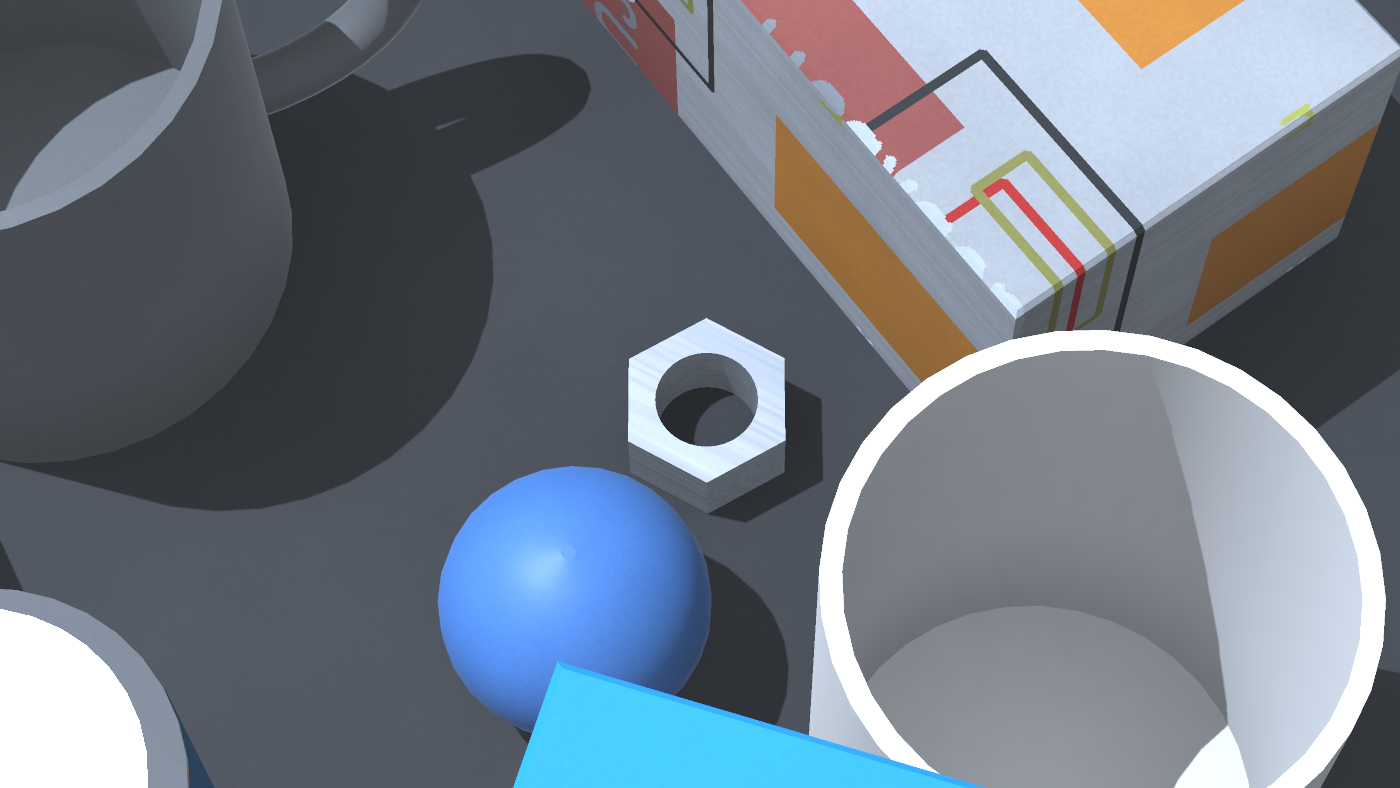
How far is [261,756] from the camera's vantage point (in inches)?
20.04

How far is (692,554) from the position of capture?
1.604ft

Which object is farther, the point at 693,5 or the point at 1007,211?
the point at 693,5

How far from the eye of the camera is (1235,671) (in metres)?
0.489

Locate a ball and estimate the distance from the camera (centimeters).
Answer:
[572, 589], 47.5 centimeters

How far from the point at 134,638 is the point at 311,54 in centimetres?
10.2

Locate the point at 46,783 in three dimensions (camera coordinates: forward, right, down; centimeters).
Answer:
(36.8, -7.6, 4.5)

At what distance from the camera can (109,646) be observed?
37.7 cm

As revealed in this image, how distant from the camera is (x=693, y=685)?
513mm

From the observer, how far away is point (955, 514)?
469mm

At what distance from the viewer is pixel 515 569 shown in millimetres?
478

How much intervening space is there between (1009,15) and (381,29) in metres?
0.110

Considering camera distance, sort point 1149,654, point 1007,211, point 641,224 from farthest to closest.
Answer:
1. point 641,224
2. point 1149,654
3. point 1007,211

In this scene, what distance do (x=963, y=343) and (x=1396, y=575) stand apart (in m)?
0.085

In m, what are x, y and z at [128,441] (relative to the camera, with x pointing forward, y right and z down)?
(0.530, -0.096, 0.008)

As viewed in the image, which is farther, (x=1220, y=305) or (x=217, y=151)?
(x=1220, y=305)

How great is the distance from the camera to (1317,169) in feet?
1.661

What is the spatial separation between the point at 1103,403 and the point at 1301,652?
4.8 centimetres
